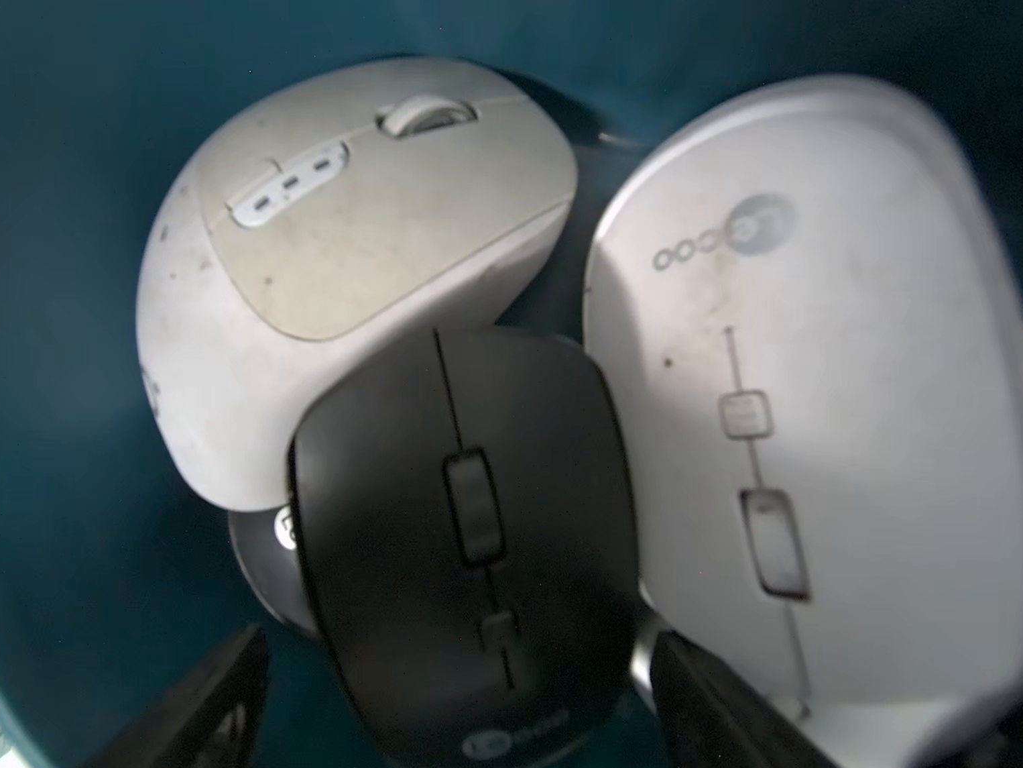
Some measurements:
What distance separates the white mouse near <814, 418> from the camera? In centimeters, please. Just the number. 6.8
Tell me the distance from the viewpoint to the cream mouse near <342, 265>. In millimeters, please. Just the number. 76
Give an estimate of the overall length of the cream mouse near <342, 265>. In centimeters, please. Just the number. 9.2
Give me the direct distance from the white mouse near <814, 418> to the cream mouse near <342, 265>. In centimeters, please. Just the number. 7.8
